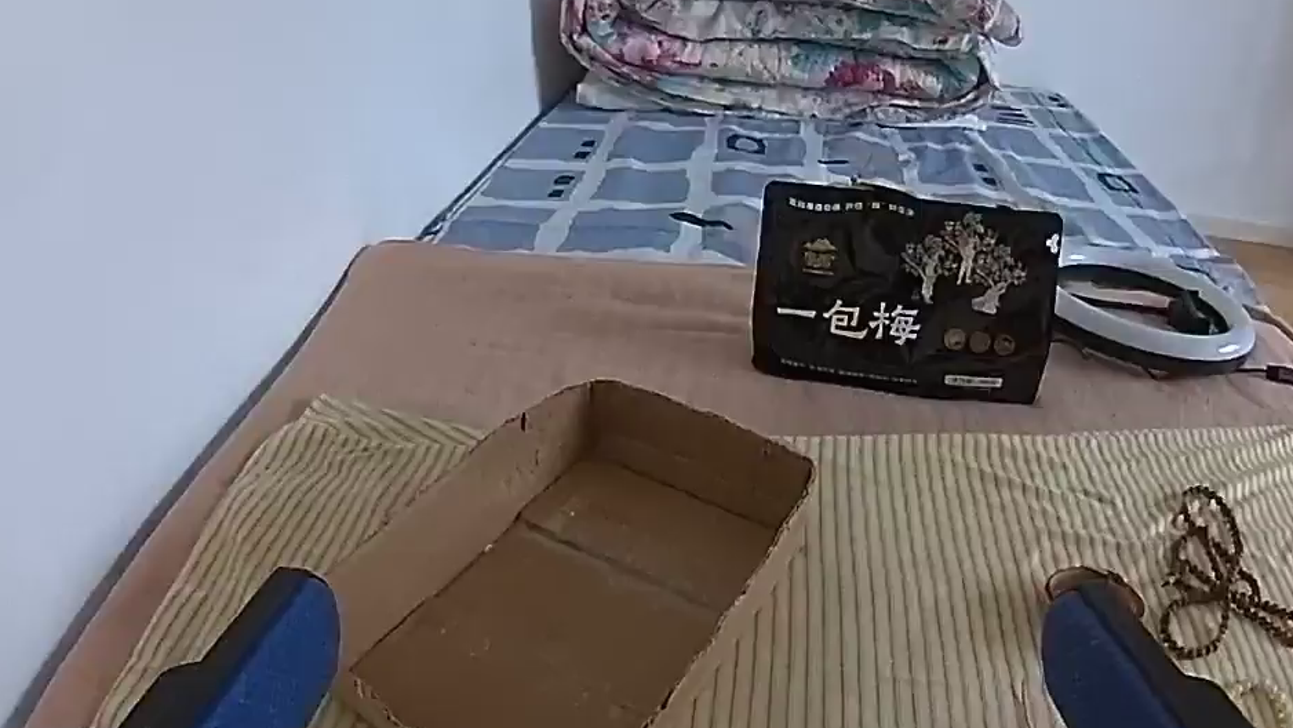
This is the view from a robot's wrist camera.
Which is at a greater distance from the camera, the cardboard box @ 538,623 or the black snack bag @ 882,287?
A: the black snack bag B: the cardboard box

A

Does the black snack bag @ 882,287 fit in 10 in of space side to side?
A: No B: Yes

B

how far the cardboard box @ 538,623 from the black snack bag @ 882,287
A: 5.2 in B: 8.6 in C: 23.8 in D: 14.3 in

D

Along whichever side is longest, how long is the black snack bag @ 882,287?
A: 9.2 in B: 1.0 in C: 4.4 in D: 2.1 in

A

